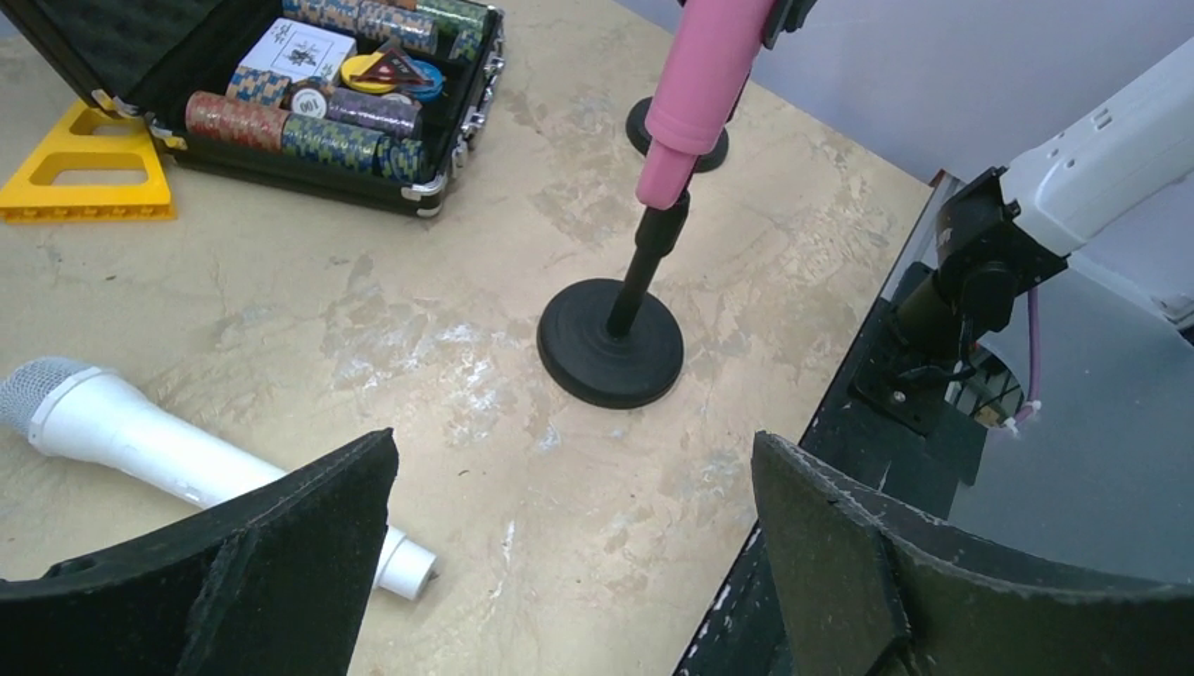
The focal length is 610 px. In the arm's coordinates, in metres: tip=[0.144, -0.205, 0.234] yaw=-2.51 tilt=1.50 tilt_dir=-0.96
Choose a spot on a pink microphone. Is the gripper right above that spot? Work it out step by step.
Pink microphone: pixel (718, 35)
Where the gripper would land: (497, 638)
Error right in the image ≈ 0.045 m
Error up in the image ≈ 0.158 m
Image right, in the arm's axes = (cos(yaw), sin(yaw)) = (cos(-2.51), sin(-2.51)) = (-0.807, -0.590)
Image up, in the arm's axes = (-sin(yaw), cos(yaw)) = (0.590, -0.807)
Move = error right * image right + error up * image up = 0.045 * (-0.807, -0.590) + 0.158 * (0.590, -0.807) = (0.057, -0.154) m
Goal = tip + move = (0.144, -0.205) + (0.057, -0.154) = (0.201, -0.359) m
Length of the move = sqrt(0.057^2 + (-0.154)^2) = 0.164 m
Lined up (within 0.02 m)? 0.164 >= 0.02, so no
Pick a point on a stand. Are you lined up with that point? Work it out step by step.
Stand: pixel (611, 338)
Where the gripper would land: (497, 638)
Error right in the image ≈ 0.061 m
Error up in the image ≈ 0.201 m
Image right, in the arm's axes = (cos(yaw), sin(yaw)) = (cos(-2.51), sin(-2.51)) = (-0.807, -0.590)
Image up, in the arm's axes = (-sin(yaw), cos(yaw)) = (0.590, -0.807)
Move = error right * image right + error up * image up = 0.061 * (-0.807, -0.590) + 0.201 * (0.590, -0.807) = (0.069, -0.198) m
Goal = tip + move = (0.144, -0.205) + (0.069, -0.198) = (0.213, -0.403) m
Length of the move = sqrt(0.069^2 + (-0.198)^2) = 0.210 m
Lined up (within 0.02 m)? 0.210 >= 0.02, so no
